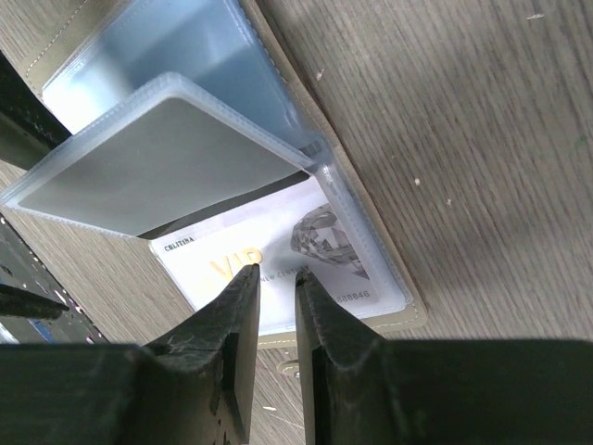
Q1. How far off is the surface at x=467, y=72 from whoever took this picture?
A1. 10.8 cm

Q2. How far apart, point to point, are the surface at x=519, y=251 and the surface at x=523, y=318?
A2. 2.8 cm

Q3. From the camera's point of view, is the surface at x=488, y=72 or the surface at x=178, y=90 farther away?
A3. the surface at x=488, y=72

